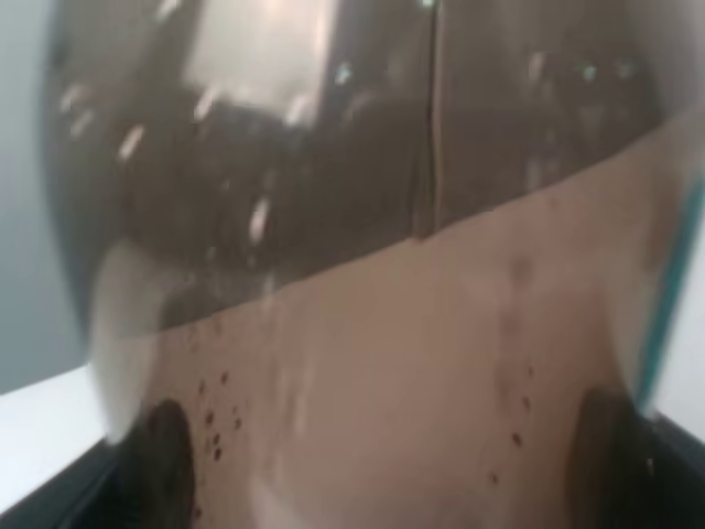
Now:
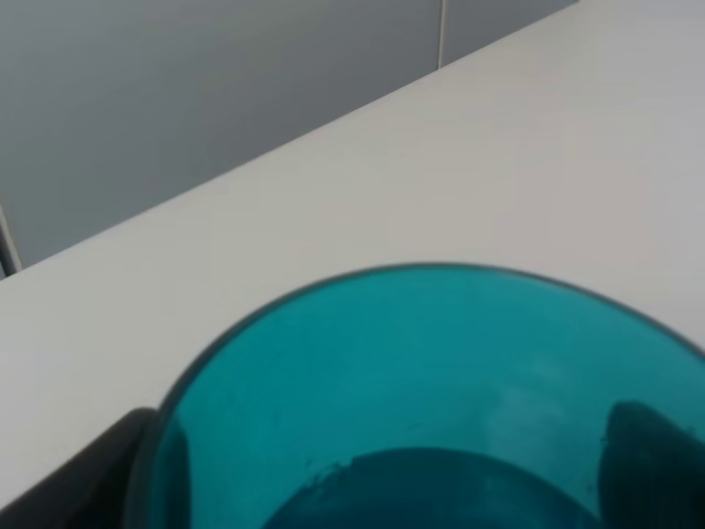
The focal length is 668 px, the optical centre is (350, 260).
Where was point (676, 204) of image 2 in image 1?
out of view
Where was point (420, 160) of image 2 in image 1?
out of view
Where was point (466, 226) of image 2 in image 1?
out of view
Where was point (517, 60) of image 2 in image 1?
out of view
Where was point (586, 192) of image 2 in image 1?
out of view
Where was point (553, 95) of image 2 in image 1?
out of view
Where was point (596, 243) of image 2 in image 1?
out of view
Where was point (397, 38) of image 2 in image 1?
out of view
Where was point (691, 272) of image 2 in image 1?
out of view
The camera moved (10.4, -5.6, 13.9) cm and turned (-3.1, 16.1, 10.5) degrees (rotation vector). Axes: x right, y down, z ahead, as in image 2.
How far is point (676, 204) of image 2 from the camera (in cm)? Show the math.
Same point in image 1: out of view, so can't triangulate
Estimated depth: about 30.5 cm
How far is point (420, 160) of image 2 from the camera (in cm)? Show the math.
Same point in image 1: out of view, so can't triangulate
Estimated depth: about 33.5 cm
